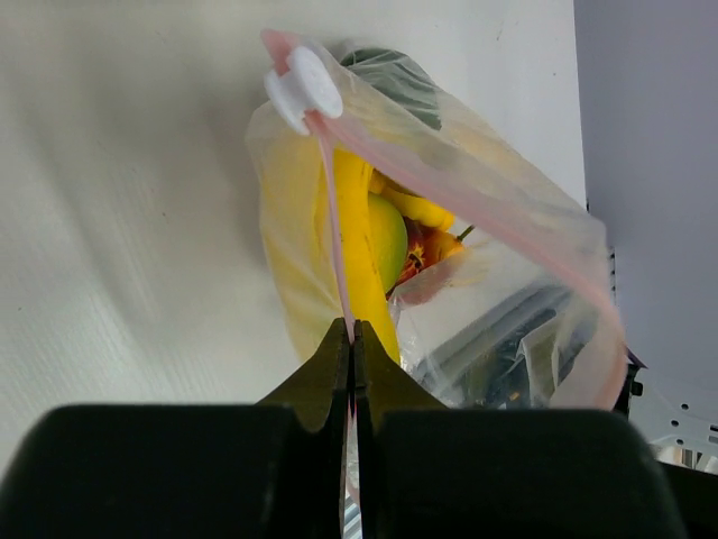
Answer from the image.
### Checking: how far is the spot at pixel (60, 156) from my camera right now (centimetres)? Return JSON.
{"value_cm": 24.2}

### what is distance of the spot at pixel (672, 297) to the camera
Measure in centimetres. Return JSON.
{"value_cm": 68.2}

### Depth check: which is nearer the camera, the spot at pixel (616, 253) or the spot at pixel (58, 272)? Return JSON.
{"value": "spot at pixel (58, 272)"}

